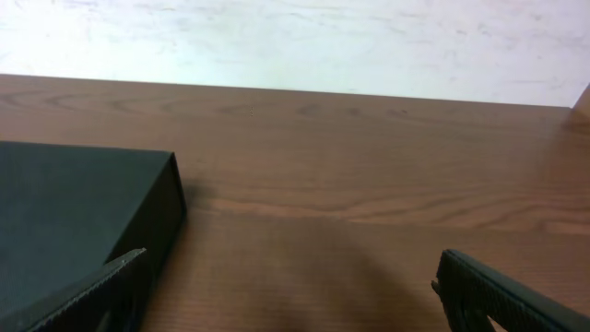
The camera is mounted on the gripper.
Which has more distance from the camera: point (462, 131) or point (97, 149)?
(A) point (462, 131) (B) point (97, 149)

(A)

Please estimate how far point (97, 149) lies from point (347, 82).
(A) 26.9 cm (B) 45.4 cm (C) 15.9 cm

(B)

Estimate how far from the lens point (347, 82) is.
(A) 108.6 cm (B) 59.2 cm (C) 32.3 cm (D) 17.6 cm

(B)

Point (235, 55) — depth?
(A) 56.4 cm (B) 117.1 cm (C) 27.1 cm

(A)

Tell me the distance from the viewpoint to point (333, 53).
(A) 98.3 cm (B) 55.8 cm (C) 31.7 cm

(B)

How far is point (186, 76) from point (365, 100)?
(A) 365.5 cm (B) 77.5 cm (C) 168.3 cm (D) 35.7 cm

(D)

